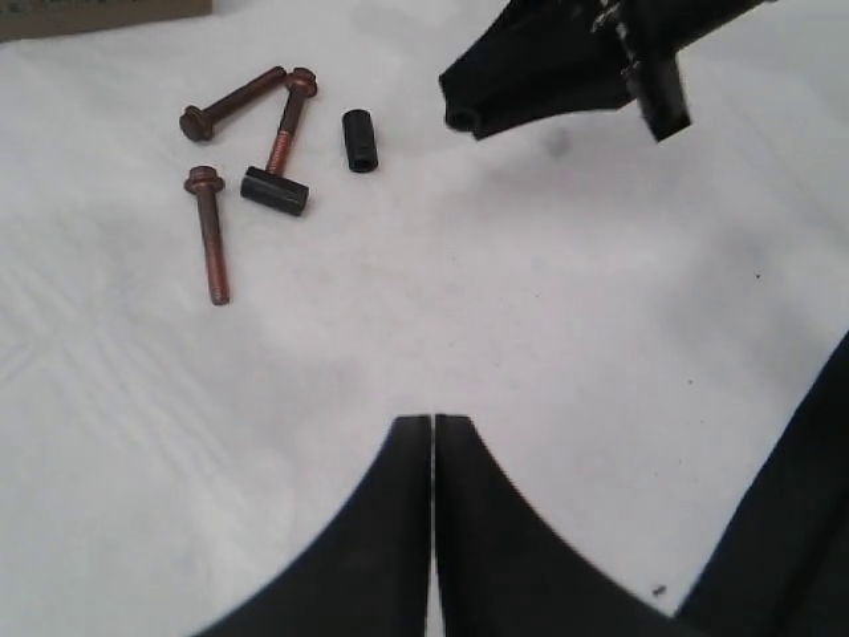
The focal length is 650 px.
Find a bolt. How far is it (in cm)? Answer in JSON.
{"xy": [204, 185], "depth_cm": 34.4}
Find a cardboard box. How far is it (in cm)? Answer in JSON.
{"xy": [40, 25], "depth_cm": 35.8}
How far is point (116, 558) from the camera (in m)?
0.280
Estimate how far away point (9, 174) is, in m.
0.328
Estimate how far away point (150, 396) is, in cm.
30.7
